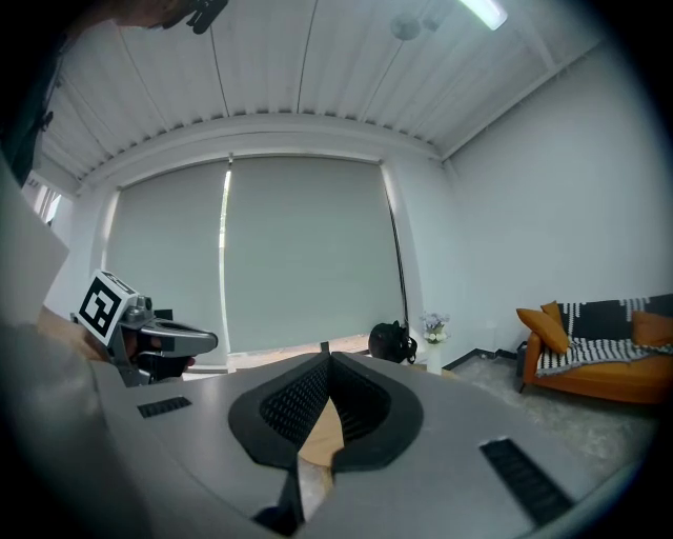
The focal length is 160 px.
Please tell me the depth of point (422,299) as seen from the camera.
1.4 metres
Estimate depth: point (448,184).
1.7 metres
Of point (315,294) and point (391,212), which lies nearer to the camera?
Point (315,294)
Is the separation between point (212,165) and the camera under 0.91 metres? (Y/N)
N
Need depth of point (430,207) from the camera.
1.5 metres
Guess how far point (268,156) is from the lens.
1.4 metres
